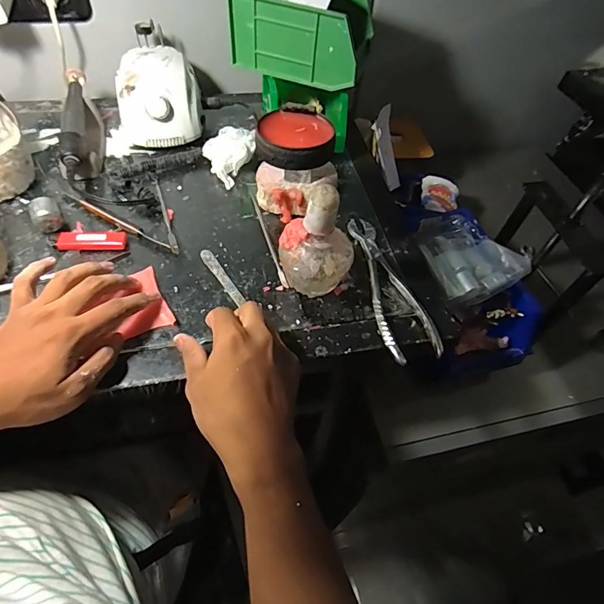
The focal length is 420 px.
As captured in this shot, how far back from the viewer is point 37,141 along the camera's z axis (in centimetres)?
55.1

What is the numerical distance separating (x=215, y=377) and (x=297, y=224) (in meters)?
0.17

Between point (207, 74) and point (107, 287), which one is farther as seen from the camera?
point (207, 74)

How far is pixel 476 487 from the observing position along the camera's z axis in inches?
38.99

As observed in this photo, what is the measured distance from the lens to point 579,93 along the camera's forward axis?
76.6 cm

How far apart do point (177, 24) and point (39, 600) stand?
2.241 feet

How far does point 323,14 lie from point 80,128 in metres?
0.32

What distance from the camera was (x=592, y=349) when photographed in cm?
62.0

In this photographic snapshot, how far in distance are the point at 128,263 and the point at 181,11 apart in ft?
1.31

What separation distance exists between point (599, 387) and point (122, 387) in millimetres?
618

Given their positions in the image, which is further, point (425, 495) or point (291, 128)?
point (425, 495)

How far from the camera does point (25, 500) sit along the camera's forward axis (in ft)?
1.17

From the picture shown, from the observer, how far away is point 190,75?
0.56m

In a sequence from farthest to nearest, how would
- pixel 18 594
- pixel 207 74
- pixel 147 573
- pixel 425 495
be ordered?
pixel 425 495, pixel 207 74, pixel 147 573, pixel 18 594

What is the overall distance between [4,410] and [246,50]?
0.47 metres

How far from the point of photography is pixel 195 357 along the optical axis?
1.180 feet

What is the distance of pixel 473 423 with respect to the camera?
1.798ft

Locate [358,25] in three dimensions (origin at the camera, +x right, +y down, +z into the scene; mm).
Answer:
(70, -342, 516)

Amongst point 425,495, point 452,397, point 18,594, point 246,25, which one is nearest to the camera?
point 18,594

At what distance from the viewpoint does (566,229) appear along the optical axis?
0.50m

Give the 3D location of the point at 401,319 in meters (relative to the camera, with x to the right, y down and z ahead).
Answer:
(0.105, 0.018, 0.438)

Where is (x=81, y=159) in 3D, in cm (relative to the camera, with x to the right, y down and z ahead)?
(-26.9, -17.3, 50.6)

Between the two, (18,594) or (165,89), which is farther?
(165,89)
